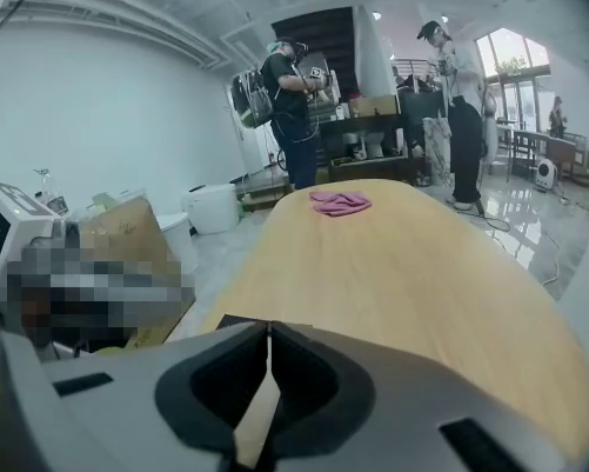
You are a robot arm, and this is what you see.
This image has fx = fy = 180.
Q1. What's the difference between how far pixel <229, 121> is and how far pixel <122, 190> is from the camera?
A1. by 1.87 metres

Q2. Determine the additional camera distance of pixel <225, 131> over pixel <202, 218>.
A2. About 1.07 metres further away.

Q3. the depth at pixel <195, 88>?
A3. Estimated at 1.97 metres.

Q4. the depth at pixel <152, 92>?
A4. 1.26 metres from the camera.

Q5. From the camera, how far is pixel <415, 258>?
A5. Pixel <415, 258> sits about 0.26 metres away.

